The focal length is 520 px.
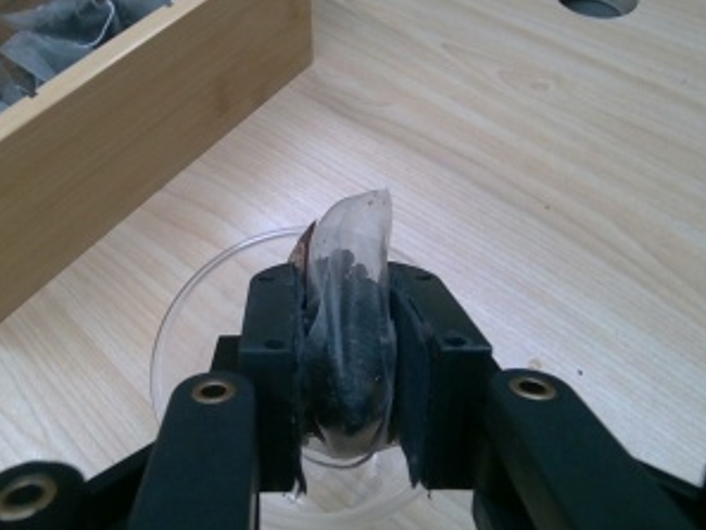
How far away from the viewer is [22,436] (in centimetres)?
18.9

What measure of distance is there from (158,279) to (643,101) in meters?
0.271

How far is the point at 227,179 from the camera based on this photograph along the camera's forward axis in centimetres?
25.9

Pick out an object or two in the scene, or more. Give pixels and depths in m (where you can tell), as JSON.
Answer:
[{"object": "tea bag", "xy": [350, 329], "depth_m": 0.088}, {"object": "small clear glass dish", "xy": [191, 310]}]

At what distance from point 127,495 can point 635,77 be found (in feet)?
1.095

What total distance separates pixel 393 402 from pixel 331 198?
0.175 metres

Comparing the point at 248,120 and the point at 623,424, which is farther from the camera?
the point at 248,120

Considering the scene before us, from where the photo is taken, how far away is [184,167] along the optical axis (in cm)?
26.1

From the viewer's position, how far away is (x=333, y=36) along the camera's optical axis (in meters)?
0.320

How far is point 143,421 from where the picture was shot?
194 millimetres

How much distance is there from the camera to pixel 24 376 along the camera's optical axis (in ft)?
0.658

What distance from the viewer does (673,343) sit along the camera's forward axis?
223mm

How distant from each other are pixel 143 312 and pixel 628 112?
0.268m

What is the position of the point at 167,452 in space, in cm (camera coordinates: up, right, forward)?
(-2.1, -2.1, 5.6)

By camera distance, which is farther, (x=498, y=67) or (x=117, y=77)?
(x=498, y=67)

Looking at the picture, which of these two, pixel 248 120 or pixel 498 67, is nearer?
pixel 248 120

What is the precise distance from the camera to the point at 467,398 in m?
0.078

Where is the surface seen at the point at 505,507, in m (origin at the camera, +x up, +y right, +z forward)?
(-0.033, 0.020, 0.072)
